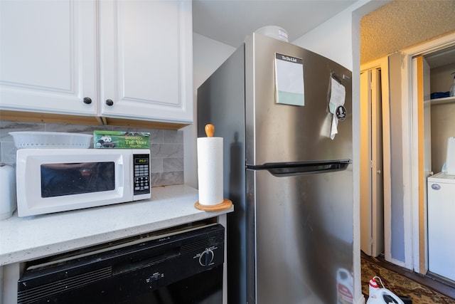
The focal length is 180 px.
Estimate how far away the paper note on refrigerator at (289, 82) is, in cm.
79.9
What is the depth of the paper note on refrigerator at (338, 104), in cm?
99.0
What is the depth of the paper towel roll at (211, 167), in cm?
79.4
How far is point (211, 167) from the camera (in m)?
0.796
